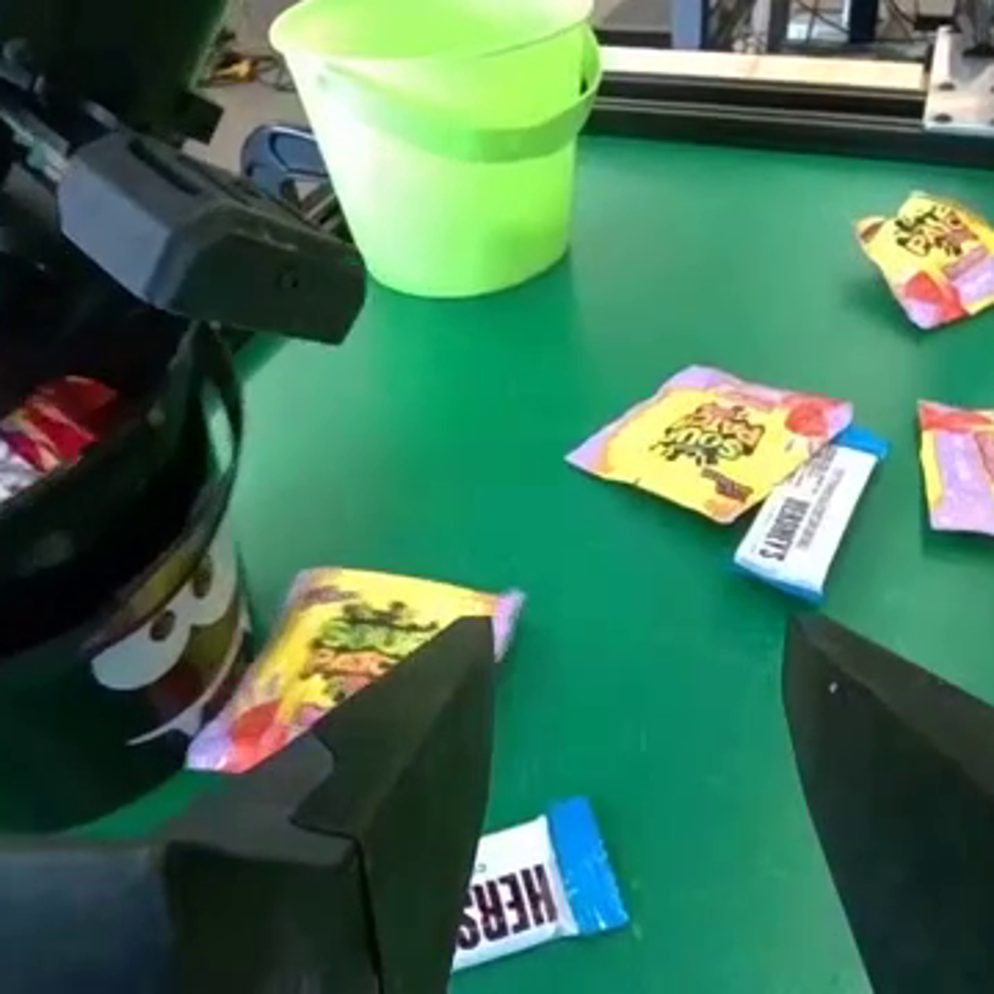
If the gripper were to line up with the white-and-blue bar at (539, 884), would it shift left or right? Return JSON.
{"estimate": "left"}

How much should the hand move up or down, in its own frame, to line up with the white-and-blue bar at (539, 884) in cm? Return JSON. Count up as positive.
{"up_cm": -10.8}

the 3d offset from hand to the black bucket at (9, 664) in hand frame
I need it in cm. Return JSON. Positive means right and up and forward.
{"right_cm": -12.9, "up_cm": -4.0, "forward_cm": 6.8}

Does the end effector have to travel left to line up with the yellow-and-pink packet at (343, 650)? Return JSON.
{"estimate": true}

